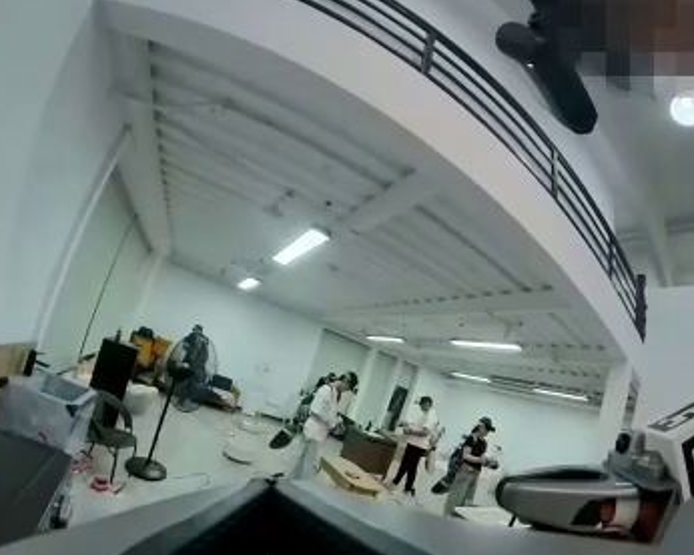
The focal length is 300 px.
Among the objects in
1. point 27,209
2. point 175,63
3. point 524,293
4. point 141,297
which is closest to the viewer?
point 27,209

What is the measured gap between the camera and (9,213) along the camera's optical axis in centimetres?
80.6

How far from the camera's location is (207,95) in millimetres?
1732

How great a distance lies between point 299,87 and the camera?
1.329 m

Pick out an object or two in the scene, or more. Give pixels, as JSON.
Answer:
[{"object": "standing fan", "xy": [165, 415]}]

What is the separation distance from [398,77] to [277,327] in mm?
4367

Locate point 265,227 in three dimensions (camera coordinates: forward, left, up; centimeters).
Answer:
(345.7, 92.1, 60.4)

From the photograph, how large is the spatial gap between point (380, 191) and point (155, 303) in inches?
162.03

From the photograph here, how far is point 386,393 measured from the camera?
16.355 feet

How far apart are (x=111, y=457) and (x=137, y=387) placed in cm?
166.4

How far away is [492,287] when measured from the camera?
3.328m

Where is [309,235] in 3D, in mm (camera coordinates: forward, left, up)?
(2585, 305, 362)

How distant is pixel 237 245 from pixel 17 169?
337.1 centimetres

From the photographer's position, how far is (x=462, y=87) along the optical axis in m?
2.034

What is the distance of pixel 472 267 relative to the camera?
3069mm

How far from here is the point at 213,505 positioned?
0.067 m

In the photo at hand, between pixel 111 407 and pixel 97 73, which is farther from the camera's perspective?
pixel 111 407

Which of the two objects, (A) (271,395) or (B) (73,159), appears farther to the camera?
(A) (271,395)
